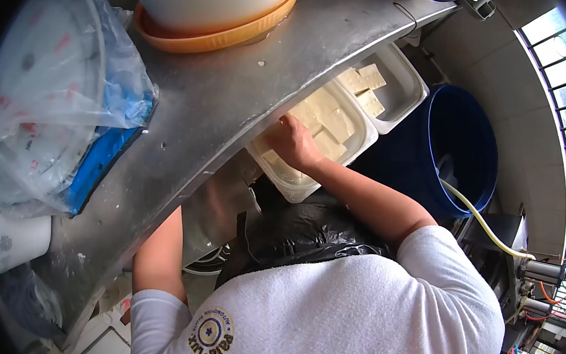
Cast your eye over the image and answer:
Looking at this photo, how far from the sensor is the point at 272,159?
0.514m

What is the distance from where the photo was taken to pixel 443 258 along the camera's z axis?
0.642 feet

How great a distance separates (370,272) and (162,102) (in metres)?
0.250

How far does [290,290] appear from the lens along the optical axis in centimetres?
21.0

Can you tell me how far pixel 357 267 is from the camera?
0.689 feet

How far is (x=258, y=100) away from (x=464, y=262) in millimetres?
308

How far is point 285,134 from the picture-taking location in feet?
1.397

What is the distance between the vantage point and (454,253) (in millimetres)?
200

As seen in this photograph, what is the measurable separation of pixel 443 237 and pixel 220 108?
340mm

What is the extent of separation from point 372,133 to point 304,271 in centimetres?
41.3

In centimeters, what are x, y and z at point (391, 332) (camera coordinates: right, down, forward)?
(9.5, 13.7, 12.7)

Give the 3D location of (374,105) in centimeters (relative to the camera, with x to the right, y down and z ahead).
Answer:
(27.6, -22.0, 56.3)

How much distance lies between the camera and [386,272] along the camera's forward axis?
0.634 ft

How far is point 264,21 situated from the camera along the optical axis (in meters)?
0.118

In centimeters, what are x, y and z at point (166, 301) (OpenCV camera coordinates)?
(-17.4, 18.1, 23.1)

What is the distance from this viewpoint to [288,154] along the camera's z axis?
0.435 m

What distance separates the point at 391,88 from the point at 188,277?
172.6cm

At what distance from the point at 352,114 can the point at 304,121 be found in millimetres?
134
